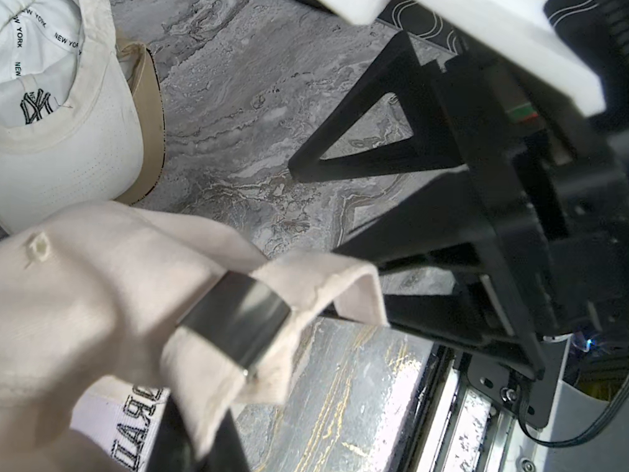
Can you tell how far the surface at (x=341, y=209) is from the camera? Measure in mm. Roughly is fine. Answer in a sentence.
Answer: The camera sees the surface at (x=341, y=209) at a depth of 473 millimetres.
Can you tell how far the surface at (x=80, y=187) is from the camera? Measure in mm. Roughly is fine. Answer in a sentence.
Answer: The camera sees the surface at (x=80, y=187) at a depth of 354 millimetres.
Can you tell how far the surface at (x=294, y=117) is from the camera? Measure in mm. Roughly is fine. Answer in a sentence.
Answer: The camera sees the surface at (x=294, y=117) at a depth of 499 millimetres.
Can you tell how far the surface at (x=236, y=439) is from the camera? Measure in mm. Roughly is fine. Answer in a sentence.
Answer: The camera sees the surface at (x=236, y=439) at a depth of 81 millimetres.
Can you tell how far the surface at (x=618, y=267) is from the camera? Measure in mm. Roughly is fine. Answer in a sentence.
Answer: The camera sees the surface at (x=618, y=267) at a depth of 155 millimetres.
